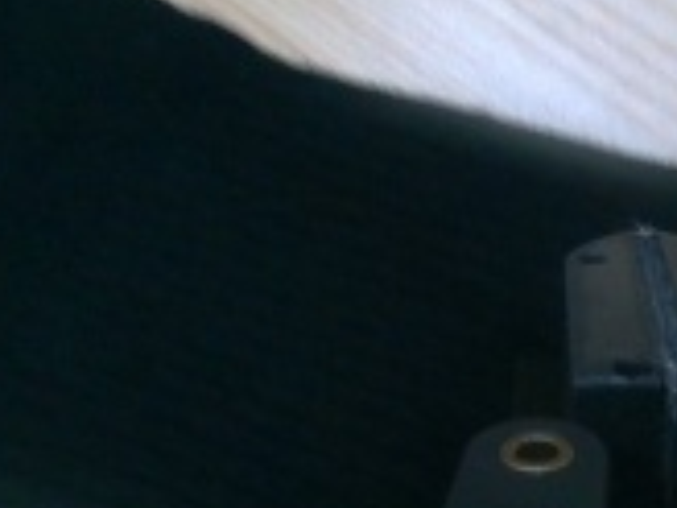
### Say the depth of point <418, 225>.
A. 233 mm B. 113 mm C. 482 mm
B

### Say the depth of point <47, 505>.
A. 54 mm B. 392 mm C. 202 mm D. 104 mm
D

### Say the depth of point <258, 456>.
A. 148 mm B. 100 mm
B

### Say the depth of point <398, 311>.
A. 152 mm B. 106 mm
B

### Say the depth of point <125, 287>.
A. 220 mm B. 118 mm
B

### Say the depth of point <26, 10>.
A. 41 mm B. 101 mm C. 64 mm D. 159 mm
D

